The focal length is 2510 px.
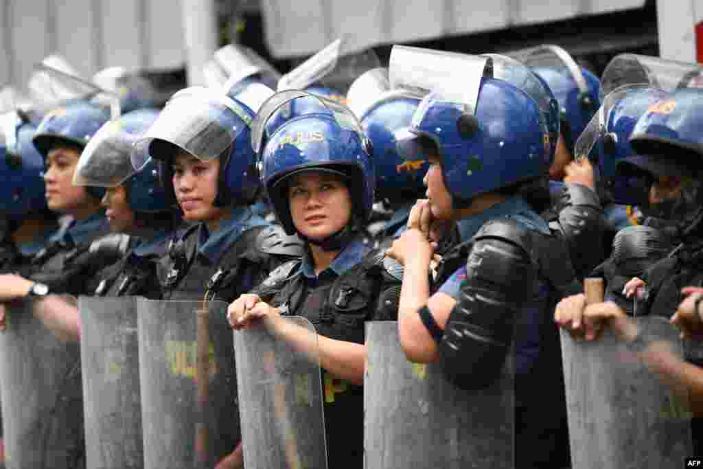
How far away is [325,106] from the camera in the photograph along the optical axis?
384 inches

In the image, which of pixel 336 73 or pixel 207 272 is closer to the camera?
pixel 207 272

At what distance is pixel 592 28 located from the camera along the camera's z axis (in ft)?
55.7

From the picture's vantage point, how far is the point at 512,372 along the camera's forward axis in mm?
6754

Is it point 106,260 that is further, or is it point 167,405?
point 106,260

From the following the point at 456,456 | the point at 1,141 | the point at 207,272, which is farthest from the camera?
the point at 1,141

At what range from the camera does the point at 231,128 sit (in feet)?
35.3

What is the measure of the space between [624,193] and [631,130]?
251 millimetres

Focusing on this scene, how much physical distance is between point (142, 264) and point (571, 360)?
6011 millimetres

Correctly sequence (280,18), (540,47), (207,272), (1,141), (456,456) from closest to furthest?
(456,456) < (207,272) < (540,47) < (1,141) < (280,18)

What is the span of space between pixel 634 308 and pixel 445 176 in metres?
0.82

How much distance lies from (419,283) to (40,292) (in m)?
4.26

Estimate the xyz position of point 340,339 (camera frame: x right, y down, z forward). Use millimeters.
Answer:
(-38, 356, 8492)

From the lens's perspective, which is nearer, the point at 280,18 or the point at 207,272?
the point at 207,272

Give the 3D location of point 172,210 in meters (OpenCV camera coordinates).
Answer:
(-0.88, -0.12, 12.34)

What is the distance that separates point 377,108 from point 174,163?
1.10m

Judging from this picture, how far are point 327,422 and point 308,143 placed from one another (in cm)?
112

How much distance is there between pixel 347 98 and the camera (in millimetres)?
12625

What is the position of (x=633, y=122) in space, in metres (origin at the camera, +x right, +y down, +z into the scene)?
(0.98, -0.39, 8.74)

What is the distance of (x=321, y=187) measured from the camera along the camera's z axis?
9172mm

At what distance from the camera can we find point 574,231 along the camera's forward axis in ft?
33.1

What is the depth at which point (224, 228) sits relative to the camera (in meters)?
10.8

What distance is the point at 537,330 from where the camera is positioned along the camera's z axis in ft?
23.8
